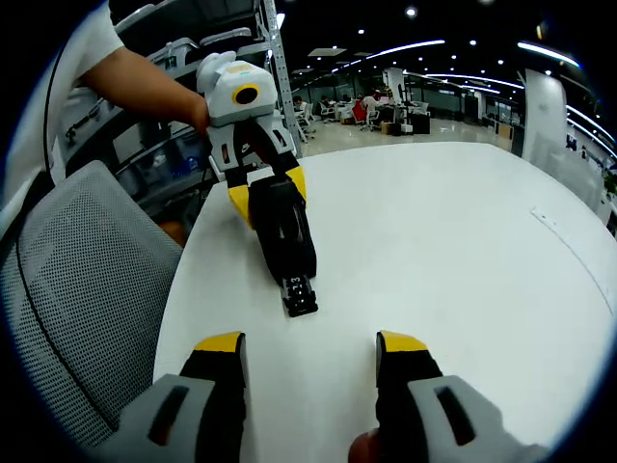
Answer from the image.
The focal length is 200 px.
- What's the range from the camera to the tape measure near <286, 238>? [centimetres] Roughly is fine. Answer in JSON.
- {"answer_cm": 17}
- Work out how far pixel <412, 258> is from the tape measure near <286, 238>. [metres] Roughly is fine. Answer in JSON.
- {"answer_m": 0.12}
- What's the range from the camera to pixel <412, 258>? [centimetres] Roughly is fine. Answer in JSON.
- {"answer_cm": 19}
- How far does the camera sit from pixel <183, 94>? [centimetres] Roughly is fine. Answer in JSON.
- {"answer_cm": 20}
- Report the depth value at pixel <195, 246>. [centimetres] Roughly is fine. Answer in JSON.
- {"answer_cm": 26}
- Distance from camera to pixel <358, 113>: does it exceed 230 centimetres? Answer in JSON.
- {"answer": true}
